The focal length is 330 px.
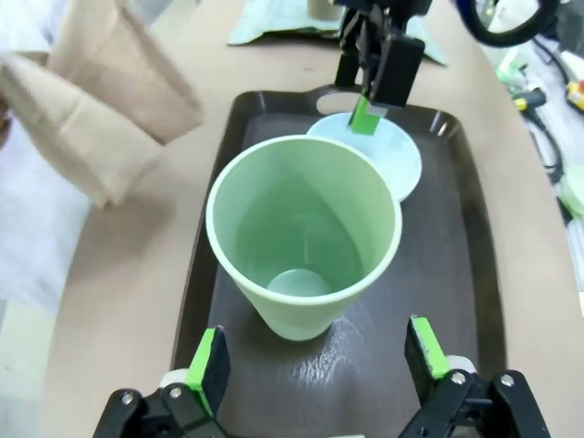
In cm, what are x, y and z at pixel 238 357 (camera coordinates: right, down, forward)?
(-4.5, 11.2, 26.1)

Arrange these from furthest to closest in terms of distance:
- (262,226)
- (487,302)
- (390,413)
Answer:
(487,302), (390,413), (262,226)

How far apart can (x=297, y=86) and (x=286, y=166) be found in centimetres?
30.1

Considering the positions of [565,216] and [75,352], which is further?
[565,216]

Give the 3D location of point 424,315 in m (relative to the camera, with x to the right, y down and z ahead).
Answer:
(0.121, 0.084, 0.280)

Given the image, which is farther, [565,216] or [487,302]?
[565,216]

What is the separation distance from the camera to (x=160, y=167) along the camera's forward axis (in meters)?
0.36

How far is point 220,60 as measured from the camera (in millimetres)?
462

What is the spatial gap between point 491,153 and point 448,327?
10.02 inches

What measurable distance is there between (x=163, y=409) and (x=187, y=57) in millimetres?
520

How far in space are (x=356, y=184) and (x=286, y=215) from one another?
0.06 m

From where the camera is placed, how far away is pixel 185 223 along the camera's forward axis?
32.4cm

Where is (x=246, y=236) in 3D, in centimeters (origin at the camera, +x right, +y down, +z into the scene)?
(-2.8, 0.8, 19.9)

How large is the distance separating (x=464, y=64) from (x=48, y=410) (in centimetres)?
76.8

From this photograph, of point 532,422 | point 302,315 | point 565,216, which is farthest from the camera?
point 565,216

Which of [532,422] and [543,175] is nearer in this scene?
[532,422]

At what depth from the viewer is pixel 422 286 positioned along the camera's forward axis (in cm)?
29.4

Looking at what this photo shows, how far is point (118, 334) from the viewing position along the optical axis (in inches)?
10.48

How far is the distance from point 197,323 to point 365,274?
0.509 ft

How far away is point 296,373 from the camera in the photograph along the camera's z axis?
25.6 centimetres

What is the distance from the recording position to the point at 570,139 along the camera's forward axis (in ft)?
2.09

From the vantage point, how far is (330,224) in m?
0.22

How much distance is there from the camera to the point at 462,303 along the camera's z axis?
0.29 metres
